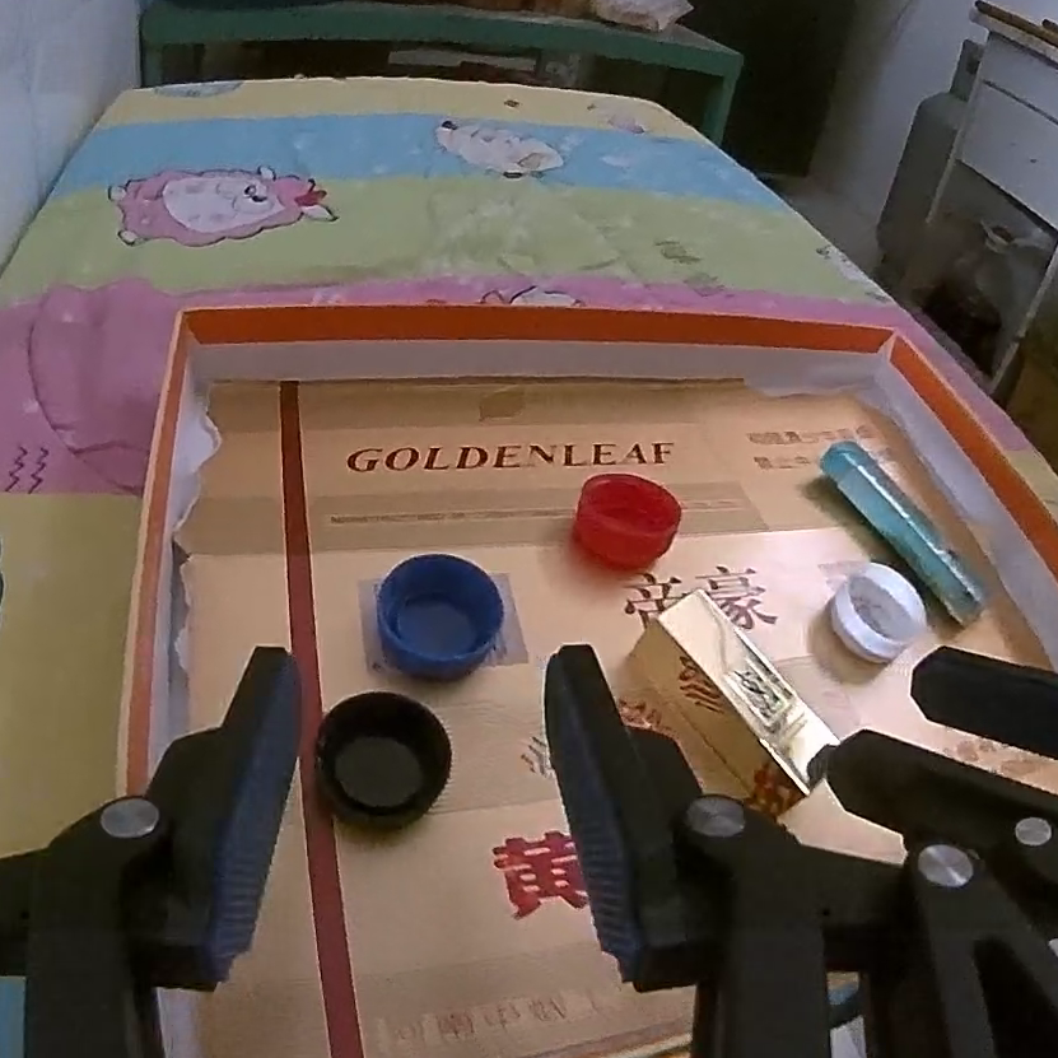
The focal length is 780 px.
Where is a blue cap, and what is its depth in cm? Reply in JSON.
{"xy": [434, 607], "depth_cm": 19.2}
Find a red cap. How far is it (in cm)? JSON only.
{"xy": [625, 521], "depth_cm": 22.2}
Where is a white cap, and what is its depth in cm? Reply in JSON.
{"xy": [880, 613], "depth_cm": 20.3}
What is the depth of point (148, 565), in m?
0.174
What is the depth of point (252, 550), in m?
0.205
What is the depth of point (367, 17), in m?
0.836
